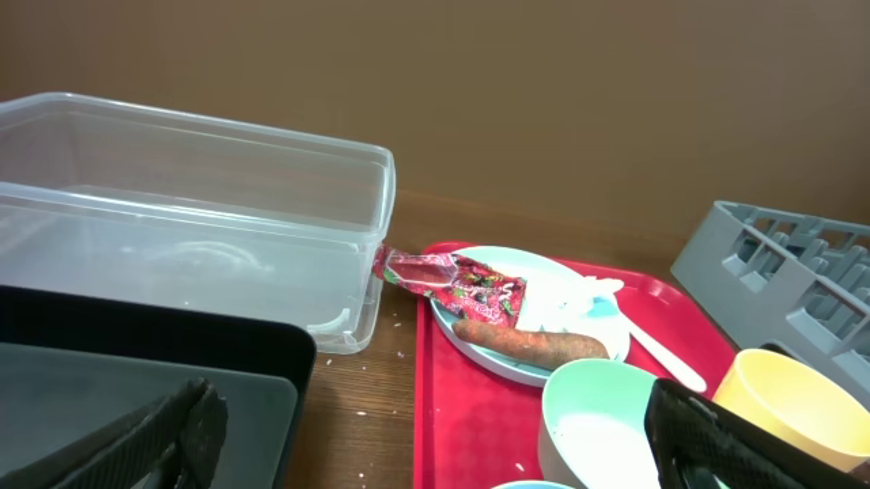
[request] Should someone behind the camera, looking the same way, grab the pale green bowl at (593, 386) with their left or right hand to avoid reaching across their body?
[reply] right
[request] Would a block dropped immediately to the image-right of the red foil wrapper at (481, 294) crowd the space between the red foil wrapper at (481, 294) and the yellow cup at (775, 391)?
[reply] yes
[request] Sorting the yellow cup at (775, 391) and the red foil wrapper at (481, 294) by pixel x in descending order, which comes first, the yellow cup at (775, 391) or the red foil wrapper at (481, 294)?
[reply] the yellow cup
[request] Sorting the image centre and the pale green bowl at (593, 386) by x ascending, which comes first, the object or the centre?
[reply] the centre
